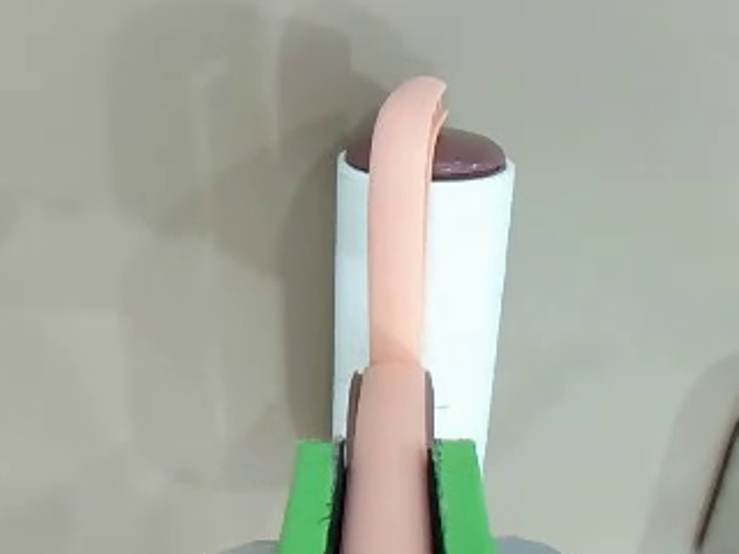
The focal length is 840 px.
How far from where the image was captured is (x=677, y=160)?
0.304m

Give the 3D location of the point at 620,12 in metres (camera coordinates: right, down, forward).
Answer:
(0.083, -0.088, 0.261)

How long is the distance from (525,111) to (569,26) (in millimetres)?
31

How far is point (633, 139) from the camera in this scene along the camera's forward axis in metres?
0.285

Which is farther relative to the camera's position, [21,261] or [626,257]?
[626,257]

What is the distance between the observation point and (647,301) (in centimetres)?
32.4

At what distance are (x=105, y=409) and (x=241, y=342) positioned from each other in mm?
41

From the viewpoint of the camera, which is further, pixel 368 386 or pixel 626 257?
pixel 626 257

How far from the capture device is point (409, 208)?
0.158 meters

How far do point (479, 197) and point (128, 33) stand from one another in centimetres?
8.9

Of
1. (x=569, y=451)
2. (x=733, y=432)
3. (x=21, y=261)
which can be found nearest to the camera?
(x=21, y=261)

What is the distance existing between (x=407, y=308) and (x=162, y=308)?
78 millimetres

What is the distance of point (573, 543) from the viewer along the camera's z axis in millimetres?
358

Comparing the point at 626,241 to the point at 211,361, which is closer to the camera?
the point at 211,361

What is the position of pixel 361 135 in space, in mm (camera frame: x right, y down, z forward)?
(-2, -37, 216)

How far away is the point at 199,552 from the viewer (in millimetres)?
244

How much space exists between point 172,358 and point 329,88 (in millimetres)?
82

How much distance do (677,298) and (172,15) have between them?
24.1 centimetres

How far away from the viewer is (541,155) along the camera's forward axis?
26.3 cm

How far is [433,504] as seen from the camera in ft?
0.436

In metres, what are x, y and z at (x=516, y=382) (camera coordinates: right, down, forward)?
(0.052, 0.038, 0.294)

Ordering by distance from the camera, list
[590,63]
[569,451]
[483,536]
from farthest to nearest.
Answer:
[569,451], [590,63], [483,536]

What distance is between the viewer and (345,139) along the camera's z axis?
0.222 meters
